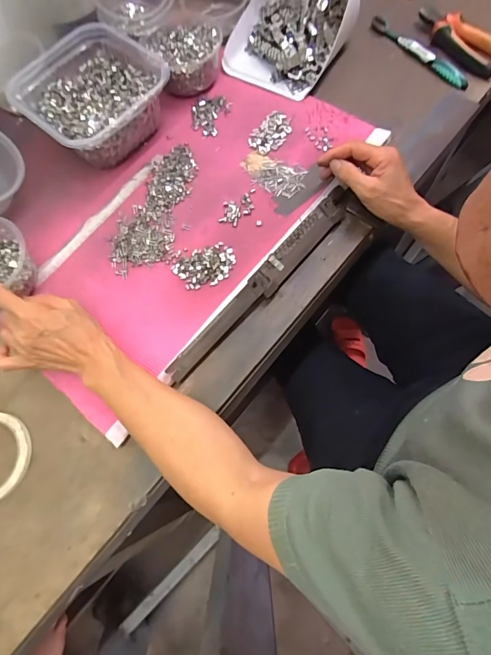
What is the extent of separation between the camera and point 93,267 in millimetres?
489

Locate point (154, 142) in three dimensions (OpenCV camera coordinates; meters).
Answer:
(-0.130, -0.263, 0.542)

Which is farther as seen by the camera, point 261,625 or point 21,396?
point 261,625

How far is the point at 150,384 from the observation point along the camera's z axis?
396 mm

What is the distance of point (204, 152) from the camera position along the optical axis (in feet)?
1.752

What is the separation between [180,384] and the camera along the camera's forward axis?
1.425ft

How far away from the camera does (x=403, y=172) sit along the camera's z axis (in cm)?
42.8

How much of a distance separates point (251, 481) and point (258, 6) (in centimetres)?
66.0

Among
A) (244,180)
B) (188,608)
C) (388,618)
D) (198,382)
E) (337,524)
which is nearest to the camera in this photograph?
(388,618)

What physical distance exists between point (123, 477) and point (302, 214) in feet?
1.240

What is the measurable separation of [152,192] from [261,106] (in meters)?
0.212

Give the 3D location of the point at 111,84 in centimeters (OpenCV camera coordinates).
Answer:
(-19.2, -34.9, 54.6)

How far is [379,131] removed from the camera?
51.5 centimetres

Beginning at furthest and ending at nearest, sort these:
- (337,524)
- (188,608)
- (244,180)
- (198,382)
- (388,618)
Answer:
(188,608)
(244,180)
(198,382)
(337,524)
(388,618)

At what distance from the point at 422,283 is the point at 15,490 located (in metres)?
0.609

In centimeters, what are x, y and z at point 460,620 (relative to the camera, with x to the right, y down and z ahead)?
(8.7, 11.9, 15.5)

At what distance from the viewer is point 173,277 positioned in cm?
47.2

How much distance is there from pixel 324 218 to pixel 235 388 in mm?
236

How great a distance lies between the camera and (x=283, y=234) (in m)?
0.480

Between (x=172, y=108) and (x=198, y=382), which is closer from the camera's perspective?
(x=198, y=382)

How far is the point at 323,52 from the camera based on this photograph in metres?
0.545

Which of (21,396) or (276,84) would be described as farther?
(276,84)

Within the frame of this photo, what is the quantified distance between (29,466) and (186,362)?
205 millimetres
